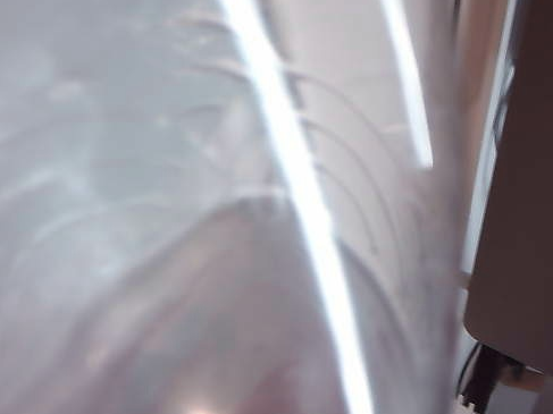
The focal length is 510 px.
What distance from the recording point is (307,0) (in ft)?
0.931

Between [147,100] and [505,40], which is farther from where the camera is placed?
[505,40]

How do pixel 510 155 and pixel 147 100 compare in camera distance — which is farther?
pixel 510 155

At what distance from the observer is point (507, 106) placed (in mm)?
549

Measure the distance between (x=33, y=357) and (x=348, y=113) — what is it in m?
0.234

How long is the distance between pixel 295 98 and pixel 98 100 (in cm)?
13.2

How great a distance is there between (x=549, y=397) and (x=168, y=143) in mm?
1117

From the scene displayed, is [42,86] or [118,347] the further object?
[118,347]

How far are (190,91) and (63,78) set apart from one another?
0.208 ft

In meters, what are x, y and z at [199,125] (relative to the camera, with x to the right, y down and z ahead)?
(-0.037, -0.039, 0.244)

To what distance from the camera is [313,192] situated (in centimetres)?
33.3

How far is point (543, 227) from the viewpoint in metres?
0.583

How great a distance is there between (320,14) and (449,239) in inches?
16.05

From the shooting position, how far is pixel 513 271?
64.6 centimetres

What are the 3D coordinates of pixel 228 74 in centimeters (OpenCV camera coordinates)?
(-2.3, -6.5, 25.1)

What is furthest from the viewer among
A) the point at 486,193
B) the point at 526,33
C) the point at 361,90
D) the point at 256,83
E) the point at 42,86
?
the point at 486,193

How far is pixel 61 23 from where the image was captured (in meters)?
0.174

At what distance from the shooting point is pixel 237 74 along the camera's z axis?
0.841ft

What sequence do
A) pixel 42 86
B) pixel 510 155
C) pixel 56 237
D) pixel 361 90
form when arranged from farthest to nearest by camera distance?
pixel 510 155 > pixel 361 90 > pixel 56 237 > pixel 42 86

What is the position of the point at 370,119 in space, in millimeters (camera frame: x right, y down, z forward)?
(69, -64, 373)

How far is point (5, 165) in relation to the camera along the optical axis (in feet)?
0.583

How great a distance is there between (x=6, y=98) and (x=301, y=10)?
169 millimetres

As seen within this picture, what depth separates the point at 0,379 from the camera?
20.1 centimetres
